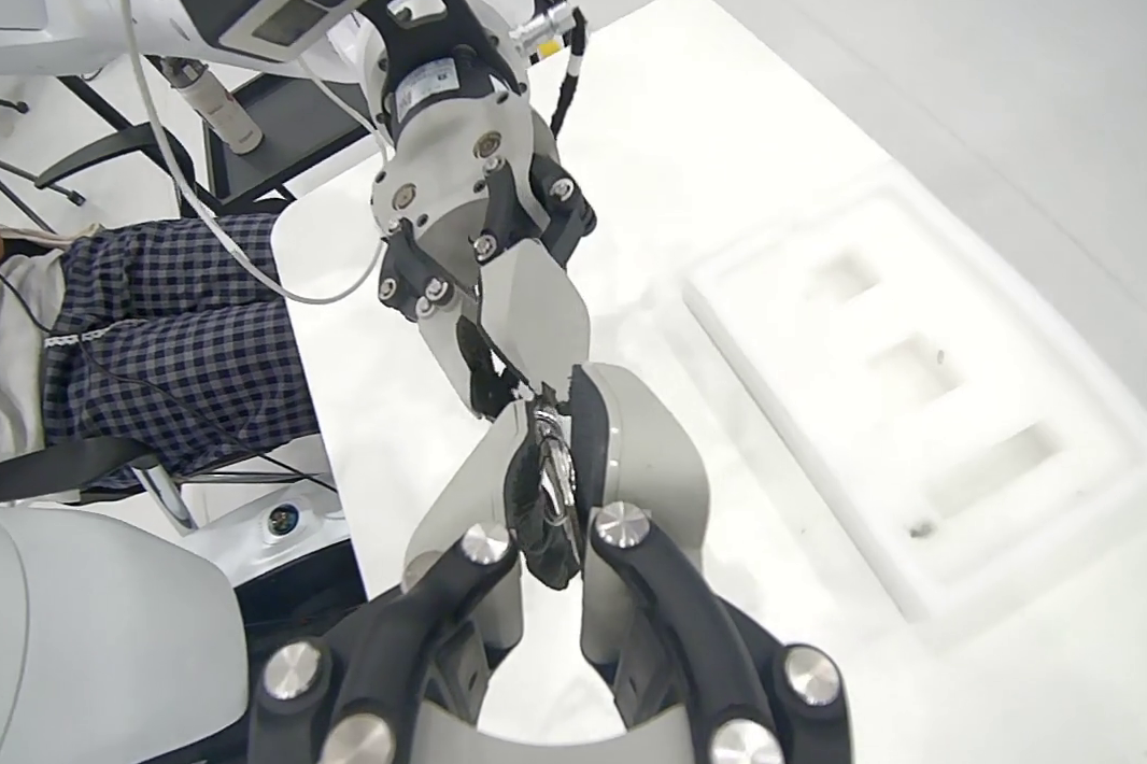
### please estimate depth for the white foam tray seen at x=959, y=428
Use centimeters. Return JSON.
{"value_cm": 35.1}

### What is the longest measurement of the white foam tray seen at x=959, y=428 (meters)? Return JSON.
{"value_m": 0.331}

